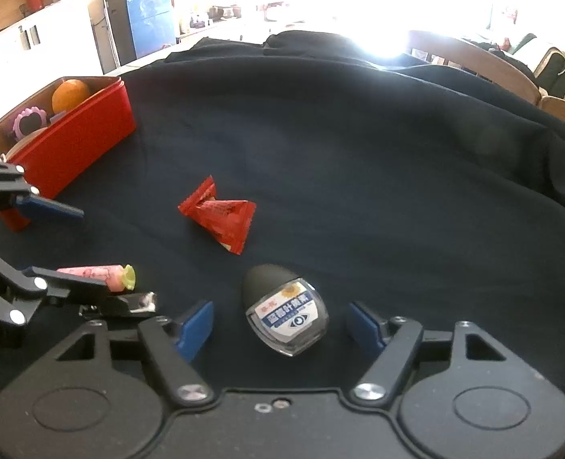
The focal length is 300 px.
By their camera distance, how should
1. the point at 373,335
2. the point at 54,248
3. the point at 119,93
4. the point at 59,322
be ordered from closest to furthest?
the point at 373,335, the point at 59,322, the point at 54,248, the point at 119,93

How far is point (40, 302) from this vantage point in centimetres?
10.5

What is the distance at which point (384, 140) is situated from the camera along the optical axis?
261mm

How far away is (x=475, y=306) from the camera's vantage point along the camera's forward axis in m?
0.16

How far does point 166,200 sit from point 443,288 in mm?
208

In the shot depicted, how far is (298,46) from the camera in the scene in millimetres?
375

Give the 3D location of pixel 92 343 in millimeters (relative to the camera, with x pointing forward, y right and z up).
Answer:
(73, -58, -34)

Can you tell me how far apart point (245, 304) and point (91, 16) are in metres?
2.57

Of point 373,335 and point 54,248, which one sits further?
point 54,248

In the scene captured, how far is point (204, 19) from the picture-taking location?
7.502 feet

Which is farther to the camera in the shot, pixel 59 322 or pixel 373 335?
pixel 59 322

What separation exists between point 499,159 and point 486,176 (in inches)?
1.12

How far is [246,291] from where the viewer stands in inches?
6.33

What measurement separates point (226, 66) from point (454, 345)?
0.34 meters

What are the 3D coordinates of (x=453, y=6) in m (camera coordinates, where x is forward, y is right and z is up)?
(2.796, 2.383, 3.132)

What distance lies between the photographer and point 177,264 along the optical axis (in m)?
0.18

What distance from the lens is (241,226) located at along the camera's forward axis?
0.19m

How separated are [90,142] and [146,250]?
15.3cm

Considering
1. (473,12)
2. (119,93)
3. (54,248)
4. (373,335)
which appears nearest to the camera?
(373,335)

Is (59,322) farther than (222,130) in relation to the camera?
No

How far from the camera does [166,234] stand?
20.0cm

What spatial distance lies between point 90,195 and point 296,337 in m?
0.22

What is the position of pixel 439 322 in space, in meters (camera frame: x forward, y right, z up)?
(0.153, 0.092, -0.054)
